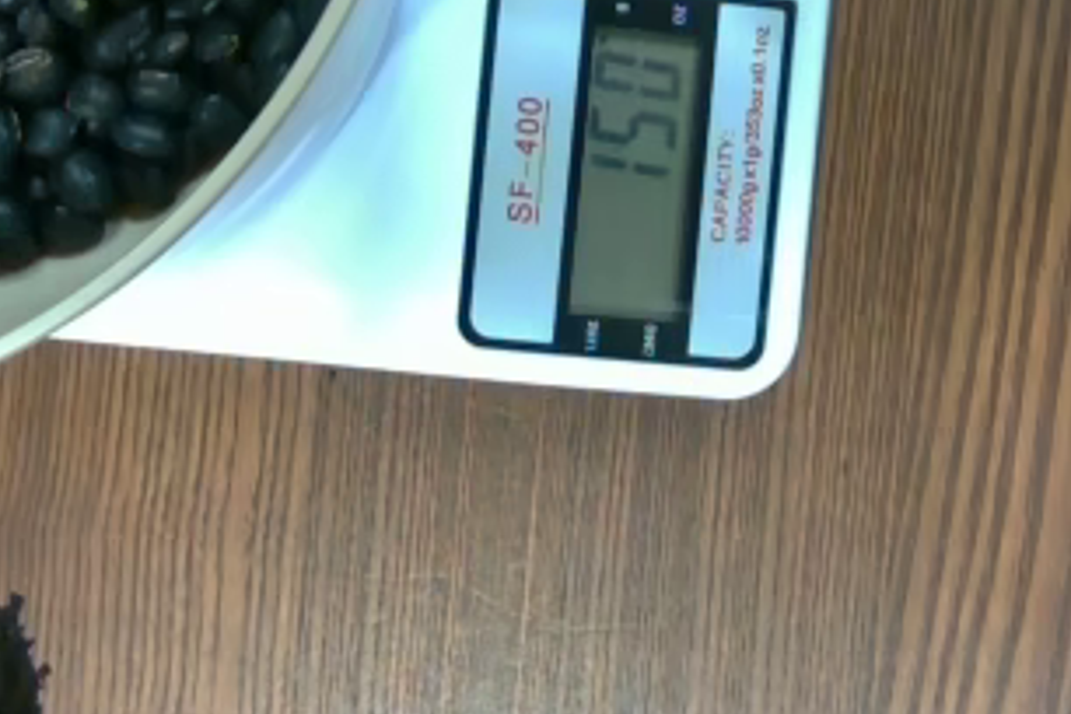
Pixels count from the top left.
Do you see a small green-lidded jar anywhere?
no

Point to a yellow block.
I don't see a yellow block.

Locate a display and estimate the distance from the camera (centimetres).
(635,134), 20.3 cm

